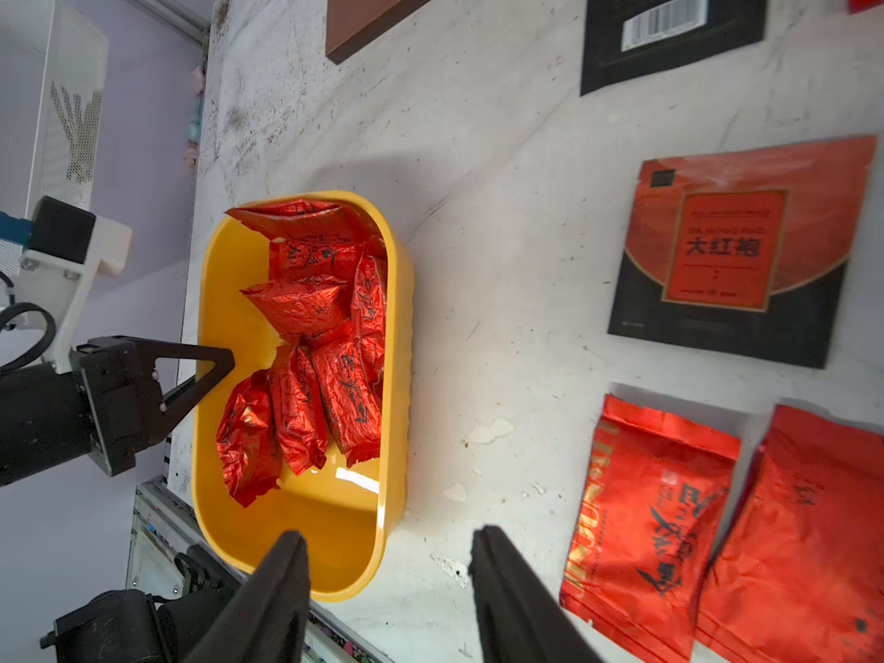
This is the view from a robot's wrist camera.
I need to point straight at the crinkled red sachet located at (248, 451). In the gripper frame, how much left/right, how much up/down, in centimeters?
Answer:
Left 10.4 centimeters and down 11.2 centimeters.
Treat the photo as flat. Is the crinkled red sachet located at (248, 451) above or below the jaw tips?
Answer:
Above.
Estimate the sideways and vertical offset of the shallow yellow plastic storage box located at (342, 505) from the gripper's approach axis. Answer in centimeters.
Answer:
Left 3.7 centimeters and down 16.5 centimeters.
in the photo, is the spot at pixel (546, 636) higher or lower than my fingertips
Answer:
Lower.
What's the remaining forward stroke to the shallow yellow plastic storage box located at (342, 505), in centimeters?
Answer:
~15.3 centimeters.
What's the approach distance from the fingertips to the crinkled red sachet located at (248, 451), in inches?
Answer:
~6.0 inches.
